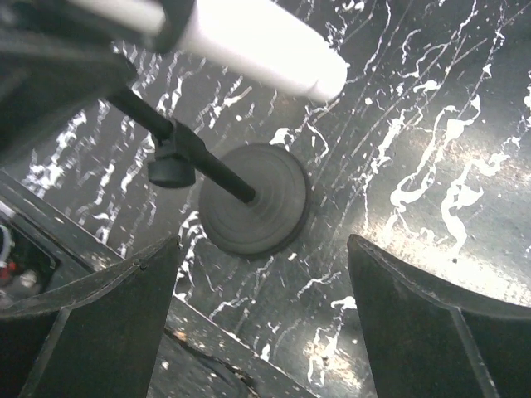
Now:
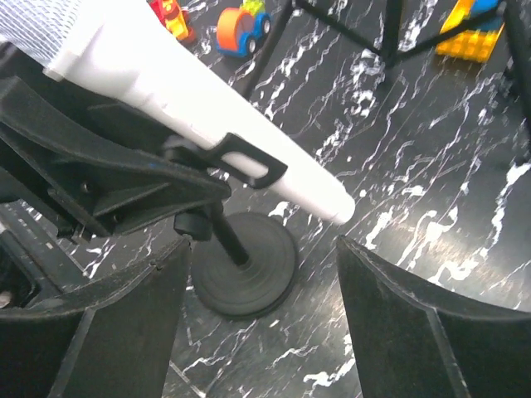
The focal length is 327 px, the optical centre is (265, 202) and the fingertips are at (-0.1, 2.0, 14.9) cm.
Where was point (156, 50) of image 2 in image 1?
out of view
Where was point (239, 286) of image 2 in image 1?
[251, 224]
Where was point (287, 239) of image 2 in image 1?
[294, 166]
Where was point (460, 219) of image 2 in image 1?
[485, 107]
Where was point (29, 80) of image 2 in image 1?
out of view
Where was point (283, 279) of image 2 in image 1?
[296, 210]
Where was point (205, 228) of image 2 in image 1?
[186, 173]
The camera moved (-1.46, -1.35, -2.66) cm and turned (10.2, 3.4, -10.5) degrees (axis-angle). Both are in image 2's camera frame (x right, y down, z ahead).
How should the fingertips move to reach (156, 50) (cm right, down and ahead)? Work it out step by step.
Match in image 1: out of view, so can't triangulate
Depth by eye ~ 13.1 cm
Right of the camera = (x - centre x) * depth / focal length = (156 - 265) * 13.1 / 327 = -4.4 cm
Down from the camera = (y - centre y) * depth / focal length = (50 - 202) * 13.1 / 327 = -6.1 cm
Offset = (right, down, depth) - fingertips = (-4.4, -6.1, 13.1) - (-0.1, 2.0, 14.9) = (-4.3, -8.1, -1.8) cm
Between the fingers? no
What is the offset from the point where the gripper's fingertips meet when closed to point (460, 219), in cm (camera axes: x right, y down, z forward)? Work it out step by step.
Match in image 1: (485, 107)
Lens distortion: small, but the parallax is too slight for a reliable depth
Depth by eye ~ 32.1 cm
Right of the camera ~ 19.4 cm
Down from the camera ~ 1.7 cm
Offset = (right, down, depth) - fingertips = (19.4, 1.7, 32.1) - (-0.1, 2.0, 14.9) = (19.5, -0.3, 17.2) cm
Between the fingers? no
